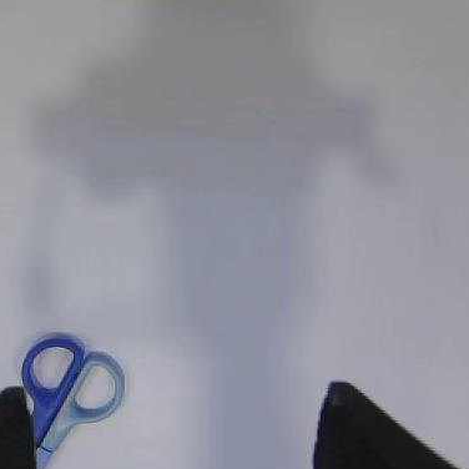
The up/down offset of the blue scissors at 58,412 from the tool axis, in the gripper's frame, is 122 millimeters down.
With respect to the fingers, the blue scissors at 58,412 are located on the left.
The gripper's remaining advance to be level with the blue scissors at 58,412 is 159 millimeters.
